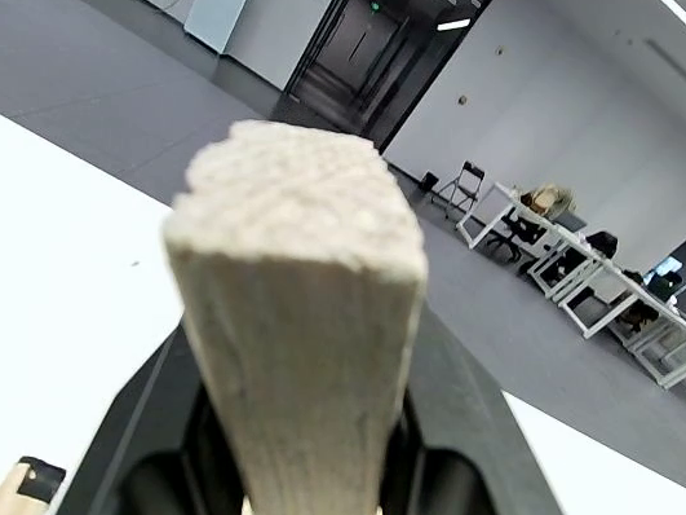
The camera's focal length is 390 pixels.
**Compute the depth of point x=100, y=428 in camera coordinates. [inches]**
about 2.4 in

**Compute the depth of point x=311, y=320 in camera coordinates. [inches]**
about 2.4 in

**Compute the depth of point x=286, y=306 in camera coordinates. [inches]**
about 2.4 in

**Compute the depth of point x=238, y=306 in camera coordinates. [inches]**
about 2.4 in

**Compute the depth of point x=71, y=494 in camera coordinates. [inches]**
about 2.3 in

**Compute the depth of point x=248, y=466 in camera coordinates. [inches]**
about 2.5 in

